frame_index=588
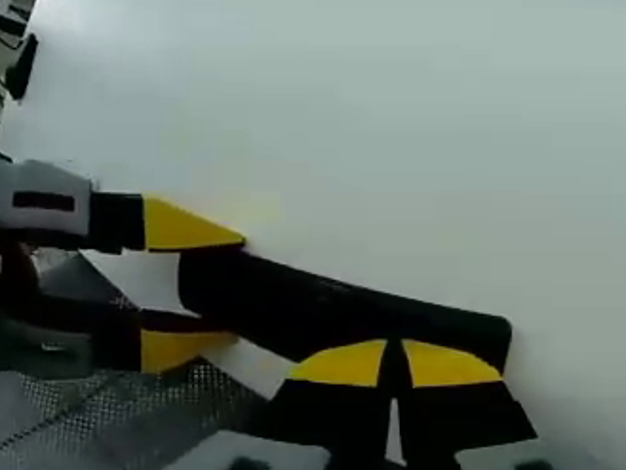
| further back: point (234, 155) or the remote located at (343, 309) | Point (234, 155). |
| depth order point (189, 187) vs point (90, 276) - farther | Point (90, 276). |
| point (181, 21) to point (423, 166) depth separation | 86 mm. |
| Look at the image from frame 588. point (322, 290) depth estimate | 148 mm. |
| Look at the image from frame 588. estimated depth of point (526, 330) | 120 mm. |
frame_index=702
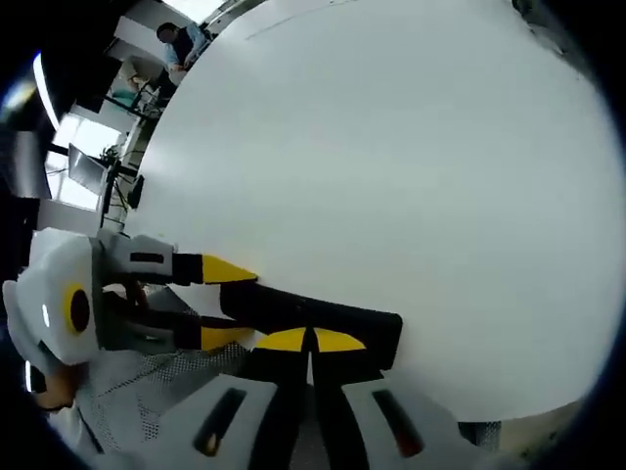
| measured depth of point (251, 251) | 178 mm. |
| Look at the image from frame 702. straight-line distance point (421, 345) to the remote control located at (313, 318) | 73 mm. |
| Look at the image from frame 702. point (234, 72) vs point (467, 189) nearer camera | Point (467, 189). |
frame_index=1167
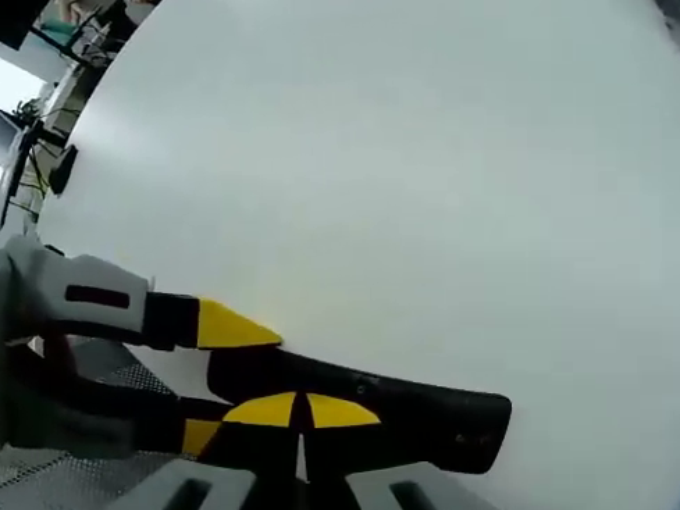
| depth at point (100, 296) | 78 mm. |
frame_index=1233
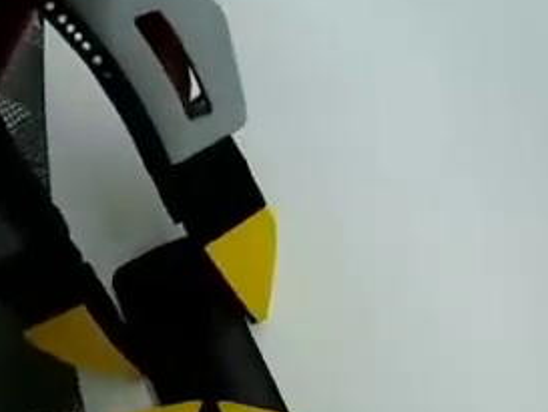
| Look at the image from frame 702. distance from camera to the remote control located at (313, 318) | 124 mm. |
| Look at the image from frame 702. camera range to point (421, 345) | 104 mm. |
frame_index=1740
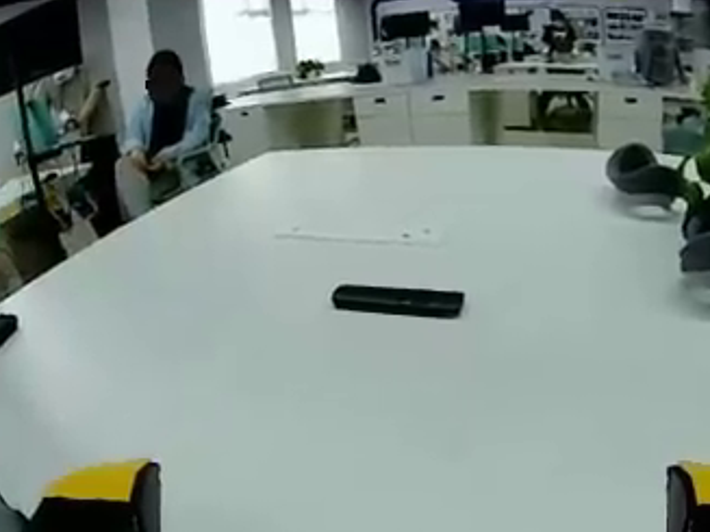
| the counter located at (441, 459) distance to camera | 310 mm. |
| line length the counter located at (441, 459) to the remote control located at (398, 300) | 216 mm. |
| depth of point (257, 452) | 343 mm. |
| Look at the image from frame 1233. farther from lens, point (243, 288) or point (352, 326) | Point (352, 326). |
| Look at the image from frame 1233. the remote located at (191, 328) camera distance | 131 mm. |
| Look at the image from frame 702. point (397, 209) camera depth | 126 mm. |
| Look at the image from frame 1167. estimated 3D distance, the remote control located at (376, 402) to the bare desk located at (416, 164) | 117 mm. |
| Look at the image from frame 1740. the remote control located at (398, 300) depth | 499 mm. |
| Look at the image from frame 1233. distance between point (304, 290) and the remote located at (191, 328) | 43 mm. |
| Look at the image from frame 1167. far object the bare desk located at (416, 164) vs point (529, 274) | The bare desk located at (416, 164). |
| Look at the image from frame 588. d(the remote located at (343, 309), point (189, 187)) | 115 mm. |
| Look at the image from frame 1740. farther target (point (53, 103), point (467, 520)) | Point (53, 103). |
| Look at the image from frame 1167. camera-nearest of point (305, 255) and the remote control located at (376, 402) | The remote control located at (376, 402). |
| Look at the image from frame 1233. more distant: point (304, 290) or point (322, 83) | Point (322, 83). |
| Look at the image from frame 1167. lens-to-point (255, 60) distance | 213 mm. |
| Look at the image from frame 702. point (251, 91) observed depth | 233 mm. |
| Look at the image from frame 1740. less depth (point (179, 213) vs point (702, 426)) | Point (702, 426). |
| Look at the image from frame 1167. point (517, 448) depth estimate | 98 mm. |
